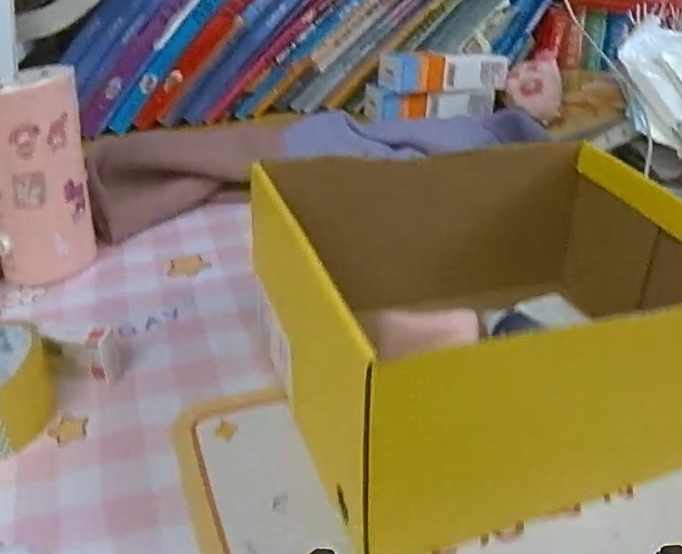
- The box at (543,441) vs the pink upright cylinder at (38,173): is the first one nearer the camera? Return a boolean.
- true
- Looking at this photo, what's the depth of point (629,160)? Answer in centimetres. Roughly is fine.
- 73 centimetres
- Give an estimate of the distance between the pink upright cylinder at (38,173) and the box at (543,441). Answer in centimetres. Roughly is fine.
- 41 centimetres
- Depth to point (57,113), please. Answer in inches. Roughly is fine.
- 19 inches
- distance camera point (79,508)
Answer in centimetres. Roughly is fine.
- 32 centimetres
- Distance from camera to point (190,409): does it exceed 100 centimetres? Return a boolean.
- false
